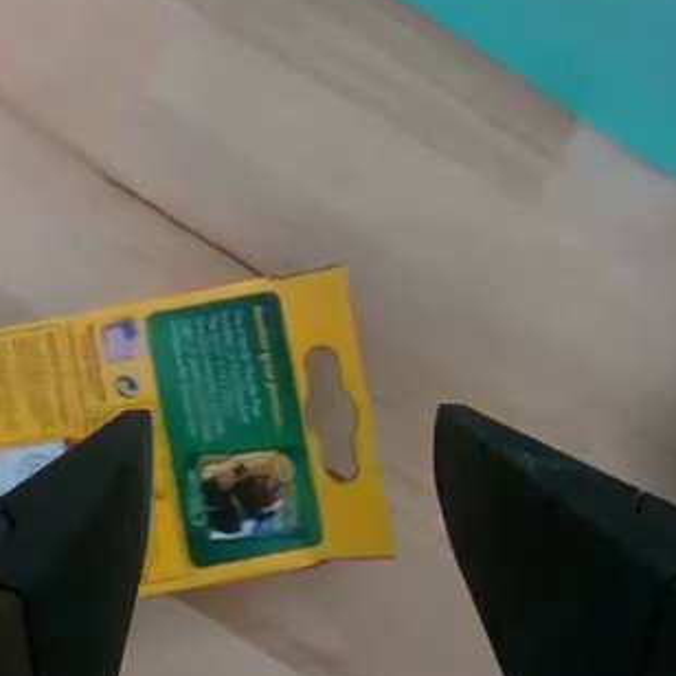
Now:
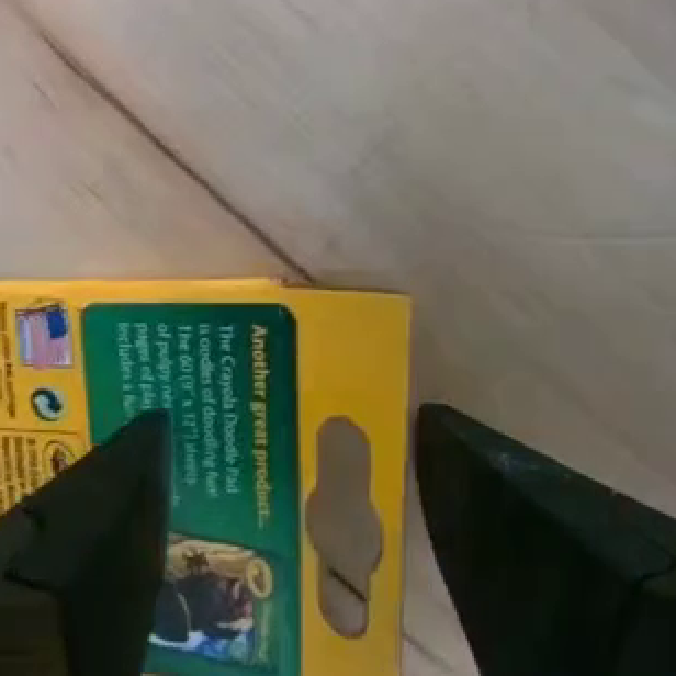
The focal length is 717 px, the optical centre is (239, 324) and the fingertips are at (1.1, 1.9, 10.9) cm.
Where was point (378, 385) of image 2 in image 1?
[337, 320]
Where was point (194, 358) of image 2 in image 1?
[220, 334]
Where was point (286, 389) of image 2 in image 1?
[280, 340]
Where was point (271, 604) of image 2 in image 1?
[294, 484]
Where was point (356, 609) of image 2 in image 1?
[349, 460]
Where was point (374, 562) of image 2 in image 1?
[354, 427]
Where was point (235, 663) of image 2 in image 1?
[277, 535]
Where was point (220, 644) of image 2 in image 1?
[265, 523]
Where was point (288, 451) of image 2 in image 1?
[287, 378]
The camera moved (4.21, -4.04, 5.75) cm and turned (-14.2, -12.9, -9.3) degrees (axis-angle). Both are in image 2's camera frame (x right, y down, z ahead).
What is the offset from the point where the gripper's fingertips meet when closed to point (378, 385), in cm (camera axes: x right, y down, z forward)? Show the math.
Match in image 1: (337, 320)
Lens distortion: small
Without the rotation = (337, 320) rotated by (14.2, 12.9, 9.3) degrees = (530, 164)
Disparity in y = 164 − 385 = -221 px
Pixels from centre = 164 − 324 = -160 px
Depth = (focal length × move down − pixels from centre × move ahead) ÷ disparity = (717 × (-4.04) − (-160) × 5.75) ÷ (-221) = (-2896.68 − (-920)) ÷ (-221) = -1976.68 ÷ (-221) = 8.9 cm
Right of the camera = (x − centre x) × depth ÷ focal length = (378 − 239) × 8.9 ÷ 717 = 1.7 cm
Down from the camera = (y − centre y) × depth ÷ focal length = (385 − 324) × 8.9 ÷ 717 = 0.8 cm
From the fingertips = (right, down, depth) − fingertips = (1.7, 0.8, 8.9) − (1.1, 1.9, 10.9) = (0.6, -1.1, -2.0) cm
Between the fingers? maybe
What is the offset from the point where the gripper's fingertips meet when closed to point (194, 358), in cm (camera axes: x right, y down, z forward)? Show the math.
Match in image 1: (220, 334)
Lens distortion: small
Without the rotation = (220, 334) rotated by (14.2, 12.9, 9.3) degrees = (399, 162)
Disparity in x = 399 − 194 = 205 px
Pixels from centre = 399 − 239 = 160 px
Depth = (focal length × move right − pixels from centre × move ahead) ÷ disparity = (717 × 4.21 − 160 × 5.75) ÷ 205 = (3018.57 − 920) ÷ 205 = 2098.57 ÷ 205 = 10.2 cm
Right of the camera = (x − centre x) × depth ÷ focal length = (194 − 239) × 10.2 ÷ 717 = -0.6 cm
Down from the camera = (y − centre y) × depth ÷ focal length = (358 − 324) × 10.2 ÷ 717 = 0.5 cm
From the fingertips = (right, down, depth) − fingertips = (-0.6, 0.5, 10.2) − (1.1, 1.9, 10.9) = (-1.7, -1.4, -0.7) cm
Between the fingers? maybe
